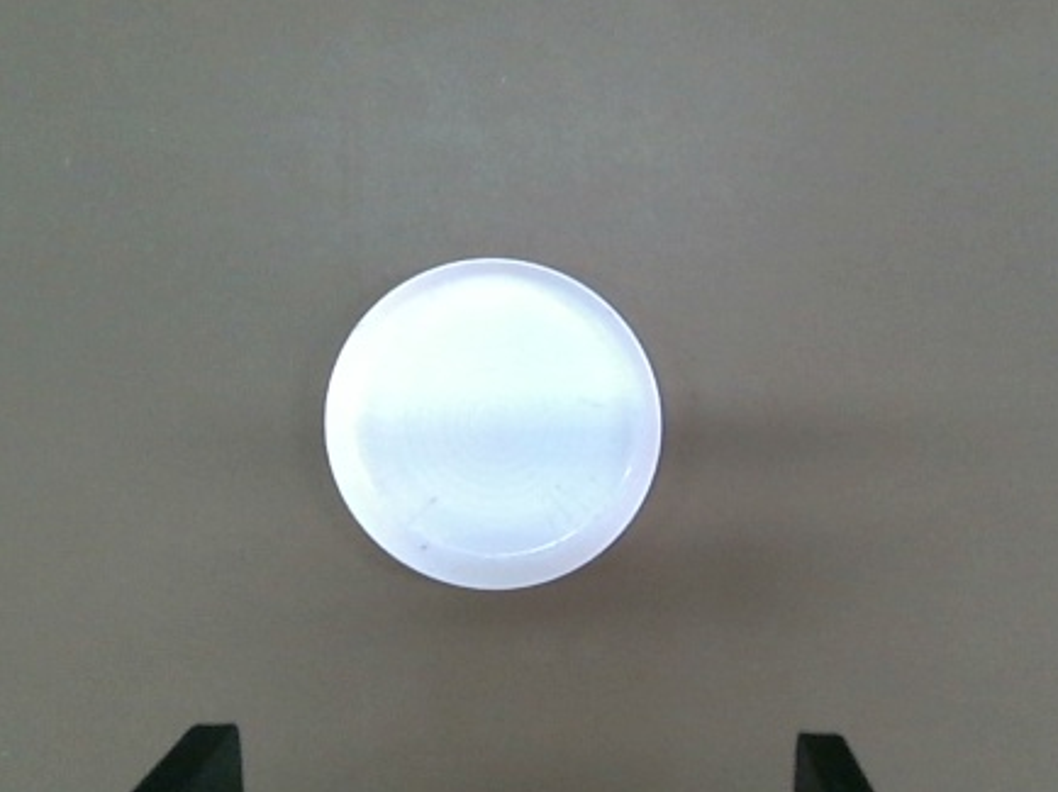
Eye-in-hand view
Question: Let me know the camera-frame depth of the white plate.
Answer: That's 53.3 centimetres.

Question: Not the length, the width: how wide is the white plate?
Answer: Somewhere near 18.3 centimetres.

